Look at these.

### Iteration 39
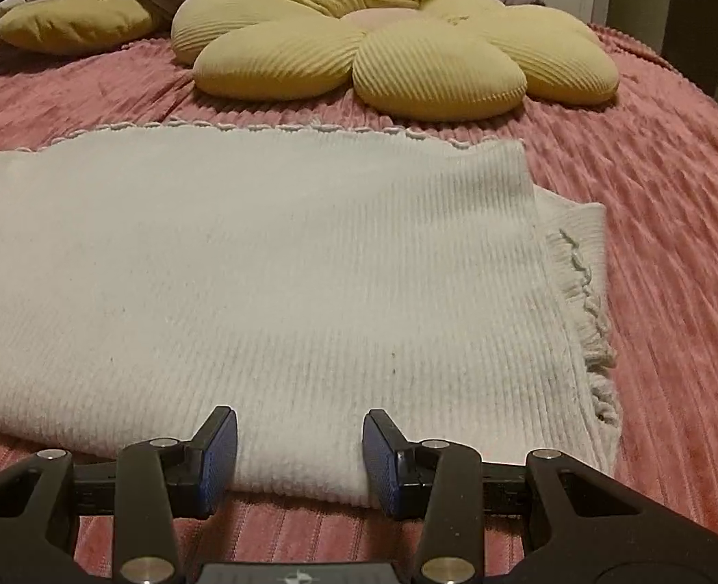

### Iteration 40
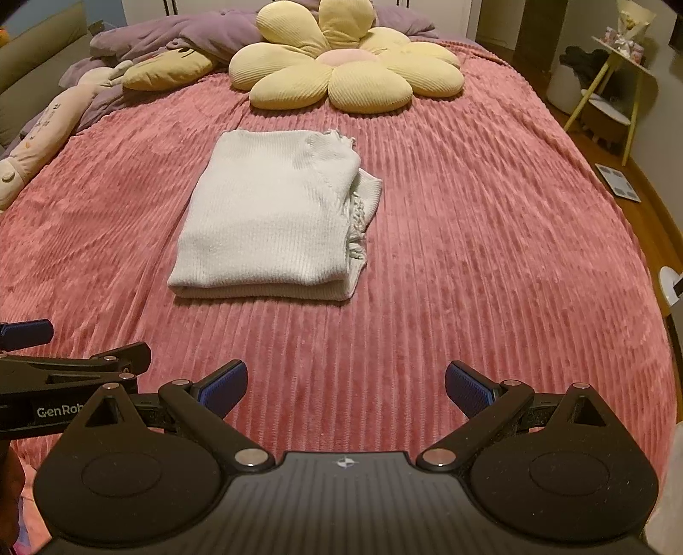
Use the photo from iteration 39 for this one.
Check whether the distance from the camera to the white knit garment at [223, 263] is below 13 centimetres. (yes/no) no
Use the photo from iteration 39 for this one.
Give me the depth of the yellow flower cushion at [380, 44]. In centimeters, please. 42.4 centimetres
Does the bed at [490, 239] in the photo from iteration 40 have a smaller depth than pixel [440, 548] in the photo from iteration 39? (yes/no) no
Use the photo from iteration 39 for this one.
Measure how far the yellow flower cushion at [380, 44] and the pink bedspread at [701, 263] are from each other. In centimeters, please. 32.3 centimetres
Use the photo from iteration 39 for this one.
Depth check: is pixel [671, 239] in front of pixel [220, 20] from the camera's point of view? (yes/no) yes
